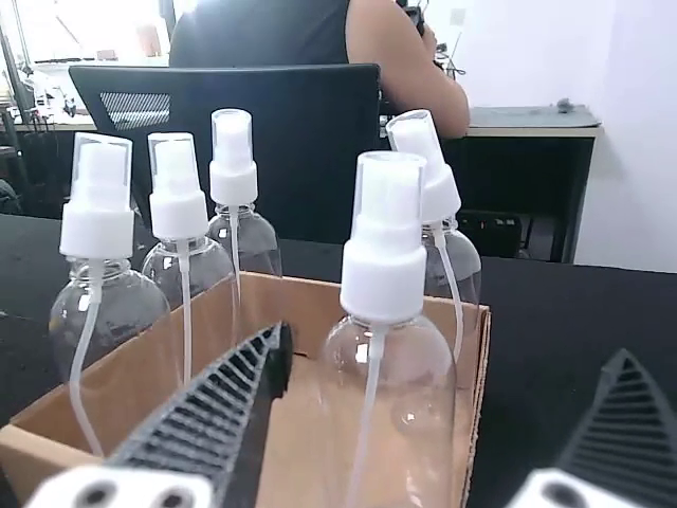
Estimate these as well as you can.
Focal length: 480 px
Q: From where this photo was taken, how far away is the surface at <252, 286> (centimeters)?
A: approx. 26.3 centimeters
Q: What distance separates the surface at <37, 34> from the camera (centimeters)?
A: approx. 257.0 centimeters
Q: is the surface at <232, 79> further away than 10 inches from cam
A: yes
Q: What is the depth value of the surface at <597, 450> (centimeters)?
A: approx. 8.1 centimeters
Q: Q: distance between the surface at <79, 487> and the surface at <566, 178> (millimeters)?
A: approx. 1729 millimeters
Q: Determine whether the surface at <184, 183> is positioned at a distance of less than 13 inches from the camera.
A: yes
